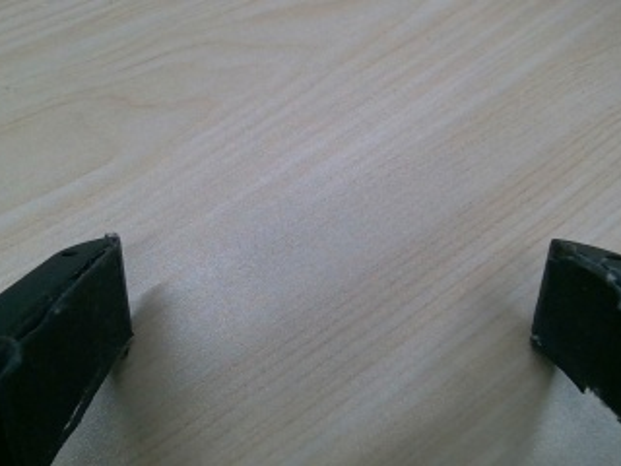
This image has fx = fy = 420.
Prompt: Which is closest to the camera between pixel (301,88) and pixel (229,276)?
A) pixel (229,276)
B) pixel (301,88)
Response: A

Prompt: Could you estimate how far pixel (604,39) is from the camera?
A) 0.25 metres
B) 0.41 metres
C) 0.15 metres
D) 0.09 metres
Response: C

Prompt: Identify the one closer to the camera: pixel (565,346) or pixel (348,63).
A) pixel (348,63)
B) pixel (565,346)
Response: B

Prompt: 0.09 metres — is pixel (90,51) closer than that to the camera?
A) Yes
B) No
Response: B

